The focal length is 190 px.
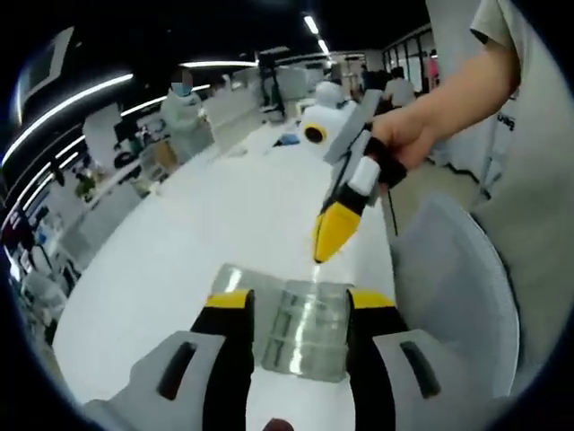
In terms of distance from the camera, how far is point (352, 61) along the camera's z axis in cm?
350.0

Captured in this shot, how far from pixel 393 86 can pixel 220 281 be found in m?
2.727

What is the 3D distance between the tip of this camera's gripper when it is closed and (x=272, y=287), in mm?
213

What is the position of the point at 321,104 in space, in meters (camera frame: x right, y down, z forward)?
(0.031, -0.122, 0.199)

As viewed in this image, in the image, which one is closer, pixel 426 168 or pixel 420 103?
pixel 420 103

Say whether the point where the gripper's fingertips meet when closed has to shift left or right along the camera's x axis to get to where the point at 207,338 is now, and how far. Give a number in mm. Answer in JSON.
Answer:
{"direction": "left", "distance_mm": 31}

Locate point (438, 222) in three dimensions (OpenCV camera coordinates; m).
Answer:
(0.251, 0.024, 0.266)

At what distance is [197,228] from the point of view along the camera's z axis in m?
0.552

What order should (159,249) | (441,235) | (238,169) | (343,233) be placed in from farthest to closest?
(238,169), (159,249), (441,235), (343,233)

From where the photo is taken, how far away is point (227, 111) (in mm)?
1097

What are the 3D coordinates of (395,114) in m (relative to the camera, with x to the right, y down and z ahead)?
(0.121, -0.113, 0.187)

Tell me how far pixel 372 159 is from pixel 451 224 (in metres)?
0.211

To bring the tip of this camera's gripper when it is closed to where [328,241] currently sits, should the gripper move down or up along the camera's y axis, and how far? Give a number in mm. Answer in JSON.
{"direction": "up", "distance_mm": 23}

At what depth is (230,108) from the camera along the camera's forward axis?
3.681 feet

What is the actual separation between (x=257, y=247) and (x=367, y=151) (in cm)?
35.8

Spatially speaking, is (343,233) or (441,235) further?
(441,235)

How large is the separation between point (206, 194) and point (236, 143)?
0.647m

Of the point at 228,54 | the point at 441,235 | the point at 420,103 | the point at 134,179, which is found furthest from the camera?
the point at 228,54

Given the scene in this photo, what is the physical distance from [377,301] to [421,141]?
20.8 centimetres

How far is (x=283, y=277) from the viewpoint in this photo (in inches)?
14.73

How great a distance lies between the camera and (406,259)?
33.5 centimetres

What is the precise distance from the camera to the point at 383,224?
1.446 ft

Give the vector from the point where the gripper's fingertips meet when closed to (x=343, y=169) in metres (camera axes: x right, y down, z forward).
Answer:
(0.059, -0.096, 0.090)

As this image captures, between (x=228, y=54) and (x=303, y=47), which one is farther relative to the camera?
(x=303, y=47)

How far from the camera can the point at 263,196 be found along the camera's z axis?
635 mm

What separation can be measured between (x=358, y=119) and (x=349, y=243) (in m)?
0.297

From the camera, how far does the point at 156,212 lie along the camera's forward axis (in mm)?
705
